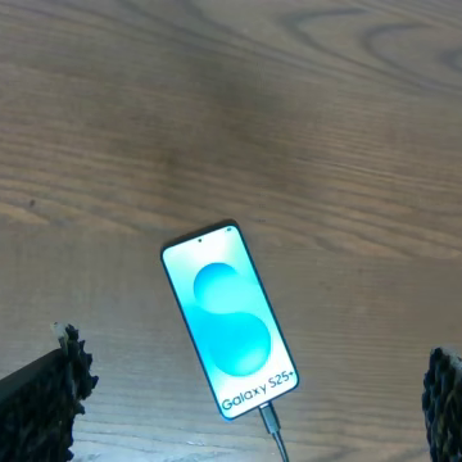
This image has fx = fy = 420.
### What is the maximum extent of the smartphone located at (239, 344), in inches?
Roughly 6 in.

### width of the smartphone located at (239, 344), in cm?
Roughly 7 cm.

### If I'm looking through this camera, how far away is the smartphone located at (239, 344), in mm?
Roughly 364 mm.

